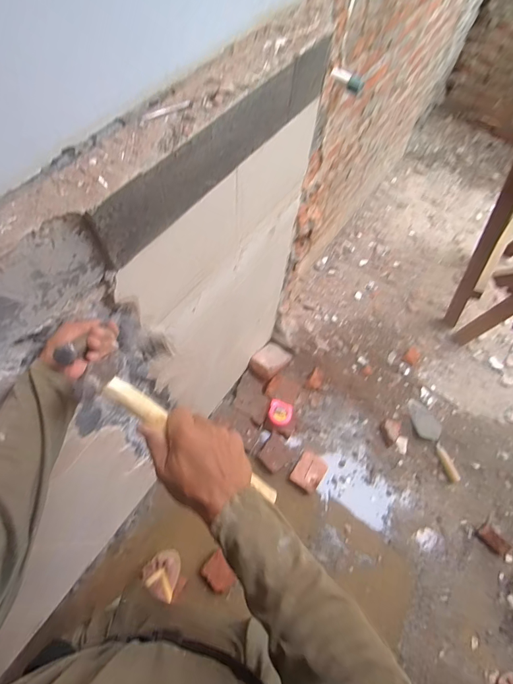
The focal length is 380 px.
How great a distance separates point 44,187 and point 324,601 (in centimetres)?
48.8

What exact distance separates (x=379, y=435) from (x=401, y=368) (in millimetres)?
283

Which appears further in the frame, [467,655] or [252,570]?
[467,655]

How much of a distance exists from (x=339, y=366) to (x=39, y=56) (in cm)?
130.1

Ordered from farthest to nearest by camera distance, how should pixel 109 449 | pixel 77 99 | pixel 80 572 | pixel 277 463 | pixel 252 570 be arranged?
pixel 277 463, pixel 80 572, pixel 109 449, pixel 77 99, pixel 252 570

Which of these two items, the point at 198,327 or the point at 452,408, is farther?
the point at 452,408

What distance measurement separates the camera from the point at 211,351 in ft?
3.248

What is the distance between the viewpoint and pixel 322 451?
137.4 cm

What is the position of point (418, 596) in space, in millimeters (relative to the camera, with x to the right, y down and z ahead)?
(521, 820, 1208)

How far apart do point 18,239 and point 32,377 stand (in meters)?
0.147

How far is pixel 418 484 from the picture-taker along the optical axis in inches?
53.29

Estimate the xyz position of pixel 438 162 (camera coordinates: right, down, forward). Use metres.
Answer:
(1.005, -0.994, 2.077)

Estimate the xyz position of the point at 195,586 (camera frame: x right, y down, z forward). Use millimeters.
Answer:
(-192, 768, 1180)

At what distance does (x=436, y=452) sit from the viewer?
1.394 m

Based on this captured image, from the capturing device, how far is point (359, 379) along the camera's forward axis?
1.494m

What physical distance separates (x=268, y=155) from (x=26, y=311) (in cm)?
45.9

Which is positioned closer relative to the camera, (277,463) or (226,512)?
(226,512)

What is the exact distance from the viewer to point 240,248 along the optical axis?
771 millimetres

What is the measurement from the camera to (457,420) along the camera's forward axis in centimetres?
142.8

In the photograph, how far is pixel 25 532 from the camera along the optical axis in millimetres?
350

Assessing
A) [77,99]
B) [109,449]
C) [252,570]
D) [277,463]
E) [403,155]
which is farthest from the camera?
[403,155]

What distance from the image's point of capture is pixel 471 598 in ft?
3.953

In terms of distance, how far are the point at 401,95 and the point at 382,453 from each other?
4.657 ft
